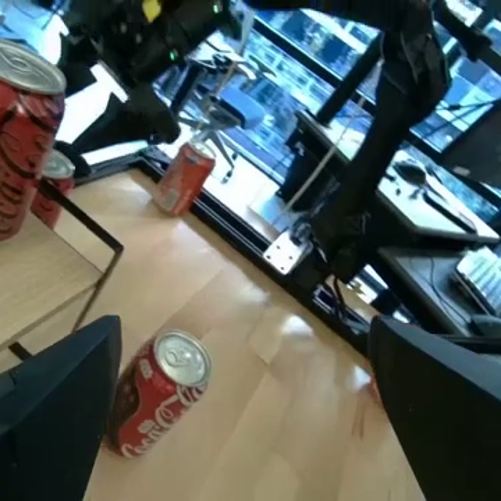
<question>Is the red canned beverage seen at (164, 376) sitting left or right of the can seen at (4, 105) in the photo?
Options: right | left</question>
<answer>right</answer>
<question>To put the can seen at (4, 105) at the red canned beverage seen at (164, 376), which way in the frame must it move? Answer with up or down.
Options: up | down</question>
<answer>down</answer>
<question>Looking at this image, if the gripper moves 30 centimeters forward, will the fingertips travel beyond the red canned beverage seen at (164, 376)?
Options: No | Yes</question>
<answer>Yes</answer>
